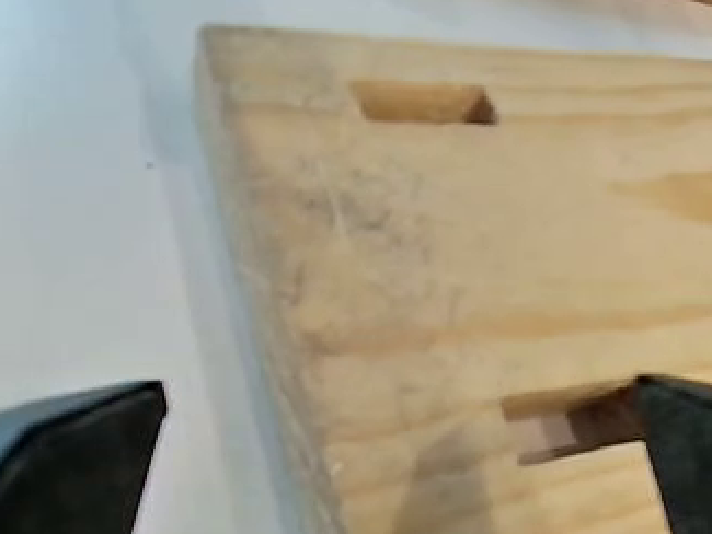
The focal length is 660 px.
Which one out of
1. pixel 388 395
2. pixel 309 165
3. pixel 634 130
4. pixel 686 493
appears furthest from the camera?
pixel 634 130

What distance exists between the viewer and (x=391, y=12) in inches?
9.19

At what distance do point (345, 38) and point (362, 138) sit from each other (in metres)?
0.036

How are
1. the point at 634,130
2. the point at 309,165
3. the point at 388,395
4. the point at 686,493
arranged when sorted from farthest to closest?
the point at 634,130 > the point at 309,165 > the point at 388,395 > the point at 686,493

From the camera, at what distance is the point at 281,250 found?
4.77 inches

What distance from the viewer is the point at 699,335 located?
0.136 metres

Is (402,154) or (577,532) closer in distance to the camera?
(577,532)

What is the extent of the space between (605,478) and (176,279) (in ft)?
0.311

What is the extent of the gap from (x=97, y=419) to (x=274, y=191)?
2.50 inches

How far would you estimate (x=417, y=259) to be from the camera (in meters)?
0.128

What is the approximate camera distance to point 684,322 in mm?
138

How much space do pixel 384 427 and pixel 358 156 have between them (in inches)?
2.48

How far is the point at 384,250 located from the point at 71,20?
4.59 inches

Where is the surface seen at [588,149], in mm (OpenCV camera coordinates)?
(56, -28, 167)

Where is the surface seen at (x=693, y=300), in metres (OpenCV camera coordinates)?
(0.073, 0.007, 0.142)

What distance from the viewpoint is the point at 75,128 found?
0.165 meters

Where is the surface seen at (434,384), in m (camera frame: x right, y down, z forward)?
(0.013, 0.020, 0.111)

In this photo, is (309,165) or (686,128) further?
(686,128)

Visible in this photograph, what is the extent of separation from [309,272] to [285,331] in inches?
0.52

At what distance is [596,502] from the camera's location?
10.4cm

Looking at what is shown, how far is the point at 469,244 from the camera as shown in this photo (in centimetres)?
13.5

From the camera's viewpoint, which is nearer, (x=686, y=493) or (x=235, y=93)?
(x=686, y=493)

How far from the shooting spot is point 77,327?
0.430 ft
